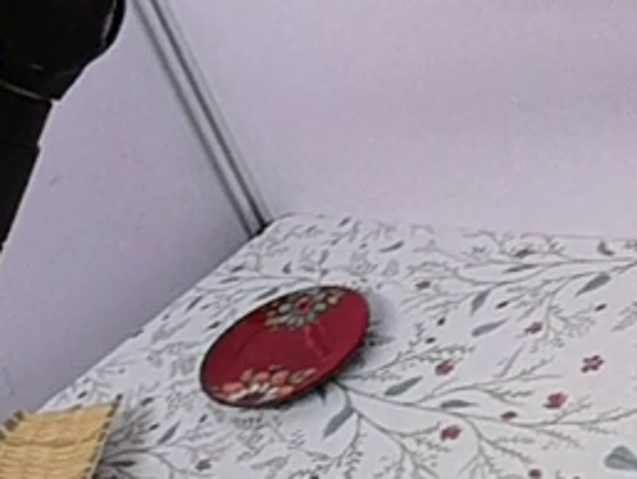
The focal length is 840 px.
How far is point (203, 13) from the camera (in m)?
0.91
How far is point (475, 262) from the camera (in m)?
0.73
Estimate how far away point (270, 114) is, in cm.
92.3
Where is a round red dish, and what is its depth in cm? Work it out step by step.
Pixel: (277, 354)
Opposite edges: (204, 389), (367, 308)
Span in the image = √((367 − 204)² + (389 − 308)²) = 182 px
Real span ≈ 15.6 cm
Depth = focal length × real span ÷ span in the image = 840 × 15.6 ÷ 182 = 72.0 cm
